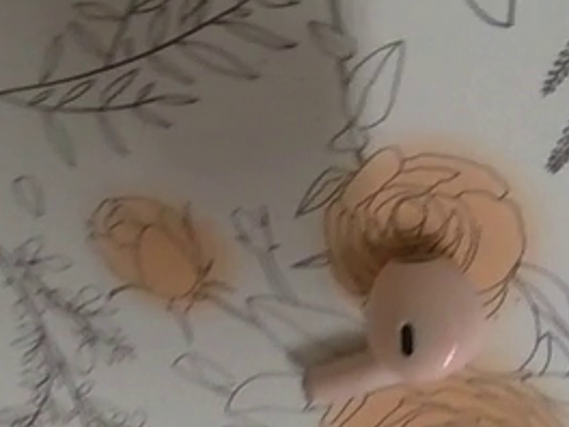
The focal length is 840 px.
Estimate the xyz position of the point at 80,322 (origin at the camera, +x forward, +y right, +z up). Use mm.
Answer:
(137, -34, -18)

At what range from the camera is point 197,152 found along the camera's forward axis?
115 mm

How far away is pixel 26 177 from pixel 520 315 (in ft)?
0.240

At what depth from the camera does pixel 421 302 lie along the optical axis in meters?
0.109

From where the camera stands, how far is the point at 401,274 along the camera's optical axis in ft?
0.366

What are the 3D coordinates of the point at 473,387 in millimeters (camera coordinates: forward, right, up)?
(128, 28, -26)

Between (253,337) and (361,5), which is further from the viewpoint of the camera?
(253,337)

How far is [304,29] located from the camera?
0.102 metres

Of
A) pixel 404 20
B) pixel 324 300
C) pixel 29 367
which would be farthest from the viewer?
pixel 29 367

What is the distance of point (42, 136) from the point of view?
0.388 feet

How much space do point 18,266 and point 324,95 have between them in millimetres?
60

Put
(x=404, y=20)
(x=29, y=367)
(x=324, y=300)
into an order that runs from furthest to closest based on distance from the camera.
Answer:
1. (x=29, y=367)
2. (x=324, y=300)
3. (x=404, y=20)

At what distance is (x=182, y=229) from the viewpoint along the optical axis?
12.2 cm

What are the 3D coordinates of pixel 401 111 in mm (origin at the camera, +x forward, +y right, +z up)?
(105, 14, 12)

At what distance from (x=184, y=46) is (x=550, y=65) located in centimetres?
4.4

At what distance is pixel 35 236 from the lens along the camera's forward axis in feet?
0.422

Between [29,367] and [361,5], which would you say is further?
[29,367]

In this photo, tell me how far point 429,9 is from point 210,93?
0.029 m

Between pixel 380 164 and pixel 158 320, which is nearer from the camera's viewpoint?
pixel 380 164

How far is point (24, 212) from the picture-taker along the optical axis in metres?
0.127

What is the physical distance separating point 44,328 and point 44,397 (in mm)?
17

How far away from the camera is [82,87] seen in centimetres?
11.2

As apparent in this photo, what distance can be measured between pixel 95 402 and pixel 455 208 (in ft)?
0.245
